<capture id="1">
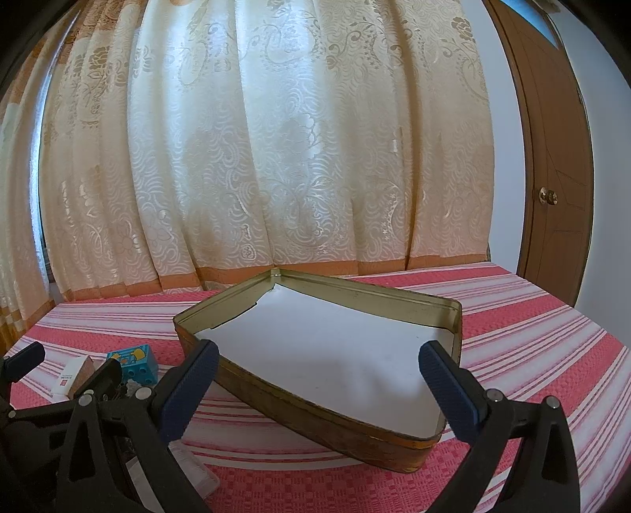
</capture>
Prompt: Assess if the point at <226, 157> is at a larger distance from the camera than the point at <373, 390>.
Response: yes

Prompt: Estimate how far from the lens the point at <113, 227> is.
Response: ~34.8cm

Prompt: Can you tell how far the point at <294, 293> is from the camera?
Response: ~38.3cm

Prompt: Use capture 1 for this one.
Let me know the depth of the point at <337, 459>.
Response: ~14.1cm

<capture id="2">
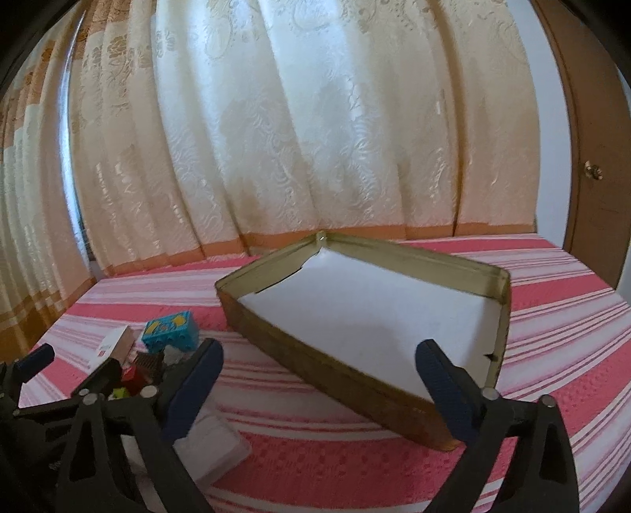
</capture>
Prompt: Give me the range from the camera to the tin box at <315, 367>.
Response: ~16.9cm

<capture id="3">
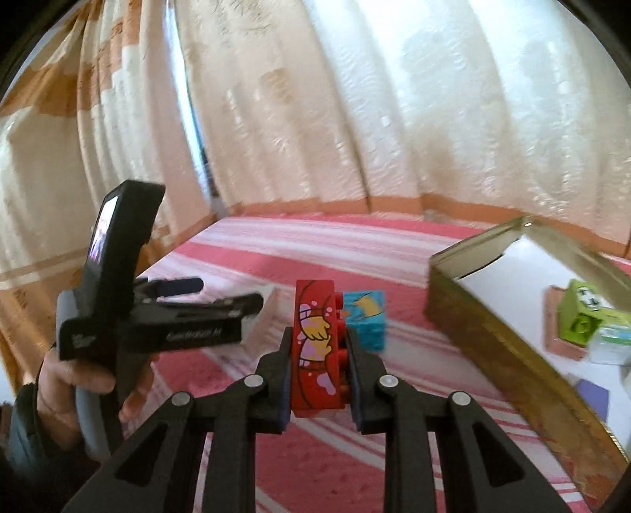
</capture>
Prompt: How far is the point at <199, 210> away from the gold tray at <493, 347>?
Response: ~62.0cm

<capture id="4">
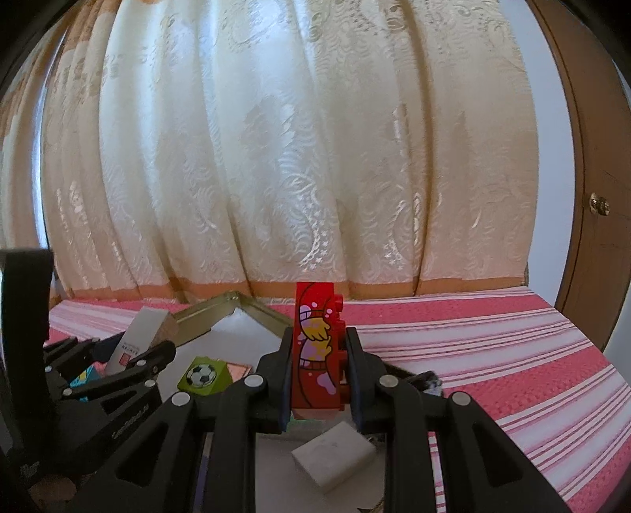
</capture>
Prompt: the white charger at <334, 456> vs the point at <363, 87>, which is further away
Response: the point at <363, 87>

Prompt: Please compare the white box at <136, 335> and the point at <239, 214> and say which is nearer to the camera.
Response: the white box at <136, 335>

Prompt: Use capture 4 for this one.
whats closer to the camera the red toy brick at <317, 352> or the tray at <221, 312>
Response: the red toy brick

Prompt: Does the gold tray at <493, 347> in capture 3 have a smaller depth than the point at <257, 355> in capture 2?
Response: yes

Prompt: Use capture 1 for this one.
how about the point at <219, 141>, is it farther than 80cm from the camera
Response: no

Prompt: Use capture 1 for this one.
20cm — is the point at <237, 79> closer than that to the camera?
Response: no

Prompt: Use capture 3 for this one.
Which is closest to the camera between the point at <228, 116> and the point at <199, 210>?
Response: the point at <228, 116>

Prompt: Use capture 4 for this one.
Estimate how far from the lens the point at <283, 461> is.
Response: ~13.9cm

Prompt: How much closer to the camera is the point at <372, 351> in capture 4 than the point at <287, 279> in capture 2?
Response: 8.1cm

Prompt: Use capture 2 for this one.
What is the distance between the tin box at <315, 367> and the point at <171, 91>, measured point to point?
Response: ~48.3cm

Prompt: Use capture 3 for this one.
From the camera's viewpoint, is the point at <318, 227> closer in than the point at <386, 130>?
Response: no

